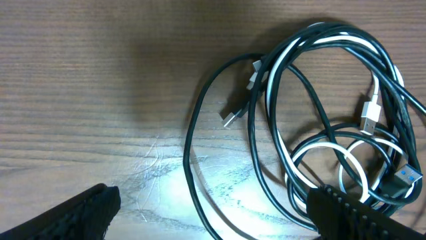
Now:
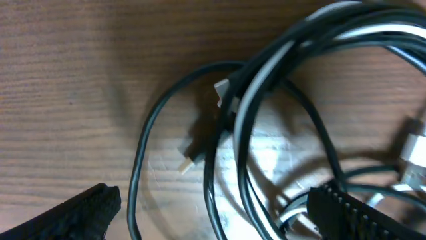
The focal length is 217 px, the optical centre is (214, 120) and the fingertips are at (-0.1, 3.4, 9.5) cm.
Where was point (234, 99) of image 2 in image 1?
[263, 71]
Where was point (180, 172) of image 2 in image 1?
[222, 126]
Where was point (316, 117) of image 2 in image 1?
[311, 90]
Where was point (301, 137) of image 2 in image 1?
[300, 105]
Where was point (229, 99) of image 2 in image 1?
[261, 71]
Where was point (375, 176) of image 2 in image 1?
[347, 128]
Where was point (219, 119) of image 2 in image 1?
[254, 83]
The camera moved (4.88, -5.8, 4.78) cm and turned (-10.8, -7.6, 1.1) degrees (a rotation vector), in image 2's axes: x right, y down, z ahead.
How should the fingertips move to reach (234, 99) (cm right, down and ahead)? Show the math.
In image 1: (263, 71)
Lens distortion: small
With the camera's turn undone = (263, 71) rotated by (10.8, 7.6, -1.1) degrees = (297, 21)
Parallax in y = 21 − 99 = -78 px
Pixels from centre = 21 − 120 = -99 px
Depth = (focal length × move down − pixels from centre × move ahead) ÷ parallax = (217 × (-5.8) − (-99) × 4.78) ÷ (-78) = (-1258.6 − (-473.22)) ÷ (-78) = -785.38 ÷ (-78) = 10.1 cm
Right of the camera = (x − centre x) × depth ÷ focal length = (234 − 214) × 10.1 ÷ 217 = 0.9 cm
Down from the camera = (y − centre y) × depth ÷ focal length = (99 − 120) × 10.1 ÷ 217 = -1.0 cm
From the fingertips = (right, down, depth) − fingertips = (0.9, -1.0, 10.1) − (-0.1, 3.4, 9.5) = (1.0, -4.4, 0.6) cm
Would closing now pinch that exact spot? no
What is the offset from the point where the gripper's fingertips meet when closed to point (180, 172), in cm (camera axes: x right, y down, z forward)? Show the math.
In image 1: (222, 126)
Lens distortion: small
With the camera's turn undone = (222, 126) rotated by (10.8, 7.6, -1.1) degrees = (251, 84)
Parallax in y = 84 − 172 = -88 px
Pixels from centre = 84 − 120 = -36 px
Depth = (focal length × move down − pixels from centre × move ahead) ÷ parallax = (217 × (-5.8) − (-36) × 4.78) ÷ (-88) = (-1258.6 − (-172.08)) ÷ (-88) = -1086.52 ÷ (-88) = 12.3 cm
Right of the camera = (x − centre x) × depth ÷ focal length = (180 − 214) × 12.3 ÷ 217 = -1.9 cm
Down from the camera = (y − centre y) × depth ÷ focal length = (172 − 120) × 12.3 ÷ 217 = 2.9 cm
From the fingertips = (right, down, depth) − fingertips = (-1.9, 2.9, 12.3) − (-0.1, 3.4, 9.5) = (-1.8, -0.5, 2.8) cm
Would closing now pinch that exact spot? no
